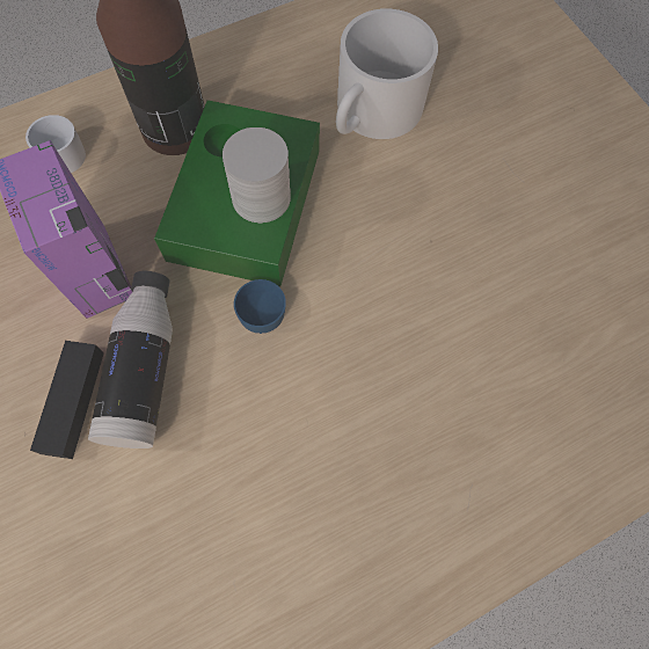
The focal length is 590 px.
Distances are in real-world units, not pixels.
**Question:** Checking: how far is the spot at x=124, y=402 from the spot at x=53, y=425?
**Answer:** 7cm

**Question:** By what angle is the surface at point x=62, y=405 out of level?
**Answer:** 0 deg

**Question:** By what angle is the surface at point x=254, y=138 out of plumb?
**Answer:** 90 deg

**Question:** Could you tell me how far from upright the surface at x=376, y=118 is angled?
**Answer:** 0 deg

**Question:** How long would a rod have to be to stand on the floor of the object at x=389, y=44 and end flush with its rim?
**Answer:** 7cm

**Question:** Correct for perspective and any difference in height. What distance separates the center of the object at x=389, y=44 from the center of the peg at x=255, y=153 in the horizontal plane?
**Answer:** 18cm

